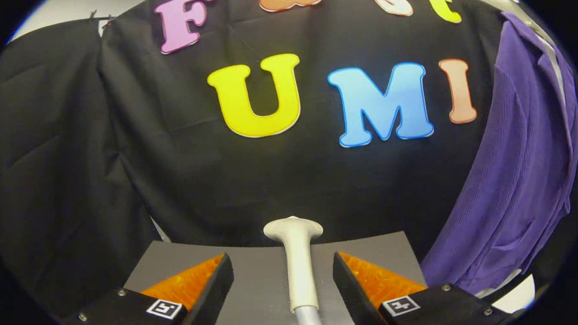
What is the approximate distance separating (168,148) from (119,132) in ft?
0.798

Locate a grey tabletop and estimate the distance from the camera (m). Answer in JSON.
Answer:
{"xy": [248, 289], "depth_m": 0.268}

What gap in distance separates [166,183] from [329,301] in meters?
0.748

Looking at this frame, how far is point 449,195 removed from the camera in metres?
0.744

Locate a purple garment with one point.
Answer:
(515,185)

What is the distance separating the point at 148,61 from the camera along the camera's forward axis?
1.861 ft

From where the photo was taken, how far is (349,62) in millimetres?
618

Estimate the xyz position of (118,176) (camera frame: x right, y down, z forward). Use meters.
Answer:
(-0.666, 0.058, 0.637)

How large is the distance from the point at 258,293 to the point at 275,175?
20.95 inches

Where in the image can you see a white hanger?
[498,0]

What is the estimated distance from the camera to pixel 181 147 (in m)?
0.699

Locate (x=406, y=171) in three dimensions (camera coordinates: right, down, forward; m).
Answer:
(0.447, 0.038, 0.725)

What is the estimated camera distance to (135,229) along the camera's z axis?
2.215 ft

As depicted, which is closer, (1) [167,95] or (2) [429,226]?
(1) [167,95]

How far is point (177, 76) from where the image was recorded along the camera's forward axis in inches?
24.10

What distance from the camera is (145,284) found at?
10.49 inches

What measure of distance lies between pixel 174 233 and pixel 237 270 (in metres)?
0.678

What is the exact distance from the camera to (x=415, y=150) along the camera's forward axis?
0.693m

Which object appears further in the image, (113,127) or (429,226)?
(429,226)

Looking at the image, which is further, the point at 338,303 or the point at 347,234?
the point at 347,234
